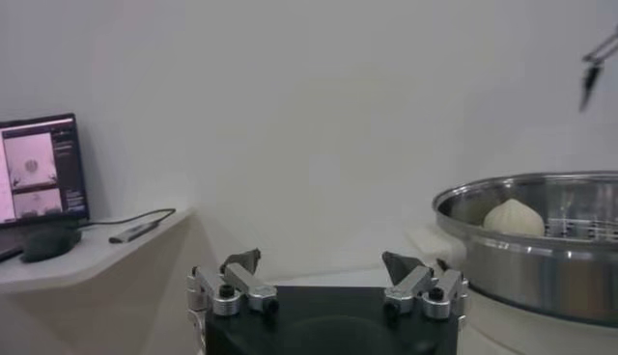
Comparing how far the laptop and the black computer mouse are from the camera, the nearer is the black computer mouse.
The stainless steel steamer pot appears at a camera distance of 26.0 cm.
